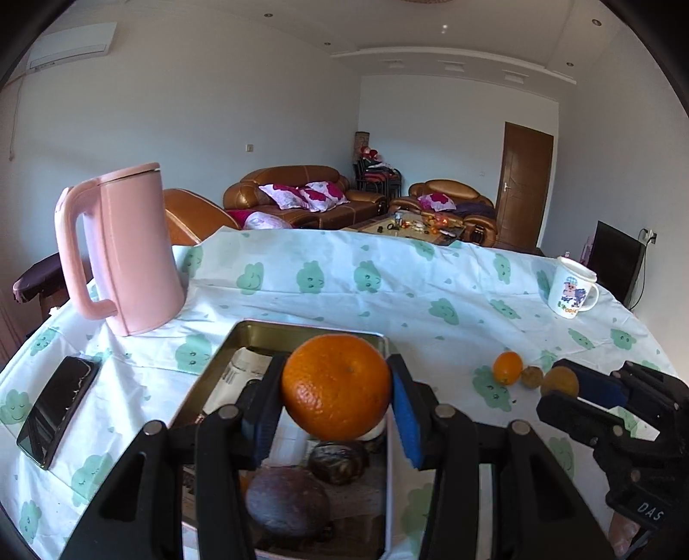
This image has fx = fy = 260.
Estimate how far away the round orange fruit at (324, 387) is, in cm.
10.2
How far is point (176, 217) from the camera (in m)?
1.03
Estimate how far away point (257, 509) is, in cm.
10.3
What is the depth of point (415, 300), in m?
0.40
